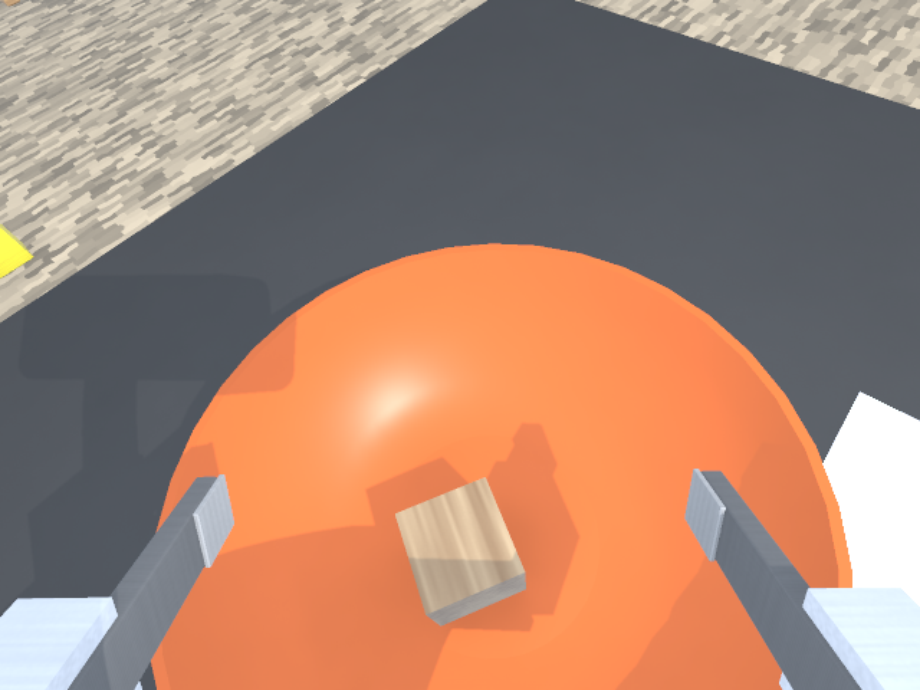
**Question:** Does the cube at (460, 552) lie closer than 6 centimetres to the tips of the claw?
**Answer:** Yes.

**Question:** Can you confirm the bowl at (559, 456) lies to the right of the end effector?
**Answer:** Yes.

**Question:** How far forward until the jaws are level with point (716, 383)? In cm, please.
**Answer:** Point (716, 383): 4.9 centimetres.

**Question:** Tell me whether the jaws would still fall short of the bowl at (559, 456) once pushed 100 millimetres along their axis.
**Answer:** No.

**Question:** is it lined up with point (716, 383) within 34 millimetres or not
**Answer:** No.

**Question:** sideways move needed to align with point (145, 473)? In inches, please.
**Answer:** It comes to 5.0 inches left.

